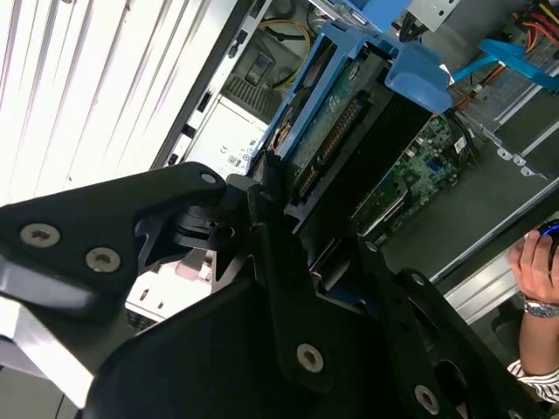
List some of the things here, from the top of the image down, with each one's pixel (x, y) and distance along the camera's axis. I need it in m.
1. green circuit board: [342, 92], 0.122 m
2. green circuit board: [431, 164], 0.486 m
3. silver wristwatch: [539, 309], 0.610 m

